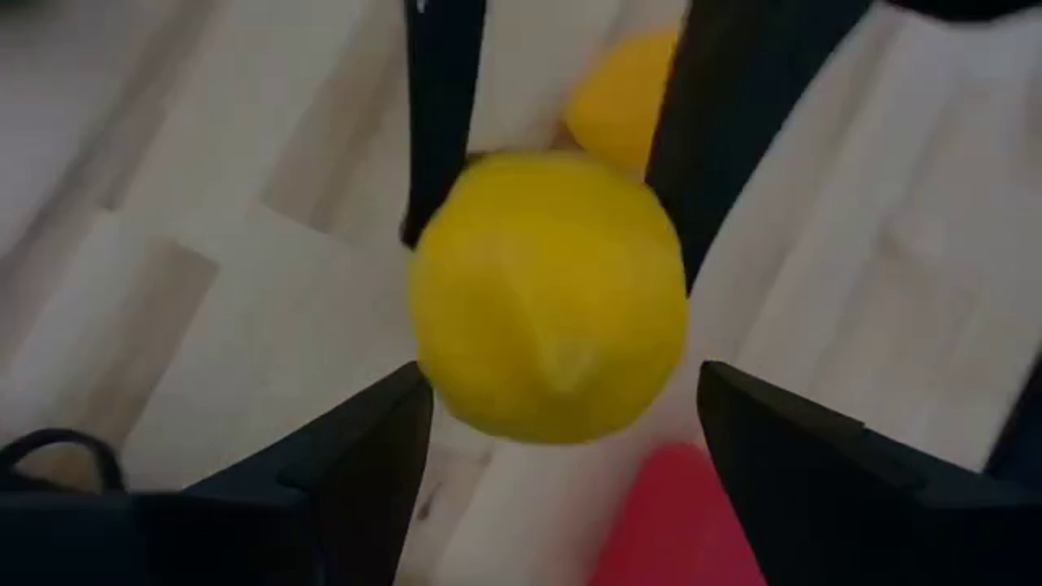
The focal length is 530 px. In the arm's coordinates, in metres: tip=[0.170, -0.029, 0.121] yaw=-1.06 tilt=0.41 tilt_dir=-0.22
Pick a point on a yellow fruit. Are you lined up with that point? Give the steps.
Yellow fruit: at (547, 300)
Spot straight below the gripper: (573, 389)
Error right in the image ≈ -0.014 m
Error up in the image ≈ 0.019 m
Image right, in the arm's axes = (cos(yaw), sin(yaw)) = (cos(-1.06), sin(-1.06)) = (0.489, -0.872)
Image up, in the arm's axes = (-sin(yaw), cos(yaw)) = (0.872, 0.489)
Move = error right · image right + error up · image up = -0.014 · (0.489, -0.872) + 0.019 · (0.872, 0.489) = (0.010, 0.021) m
Goal = tip + move = (0.170, -0.029) + (0.010, 0.021) = (0.180, -0.008) m
Distance to move = √(0.010² + 0.021²) = 0.023 m
Lined up (within 0.02 m)? 0.023 ≥ 0.02, so no
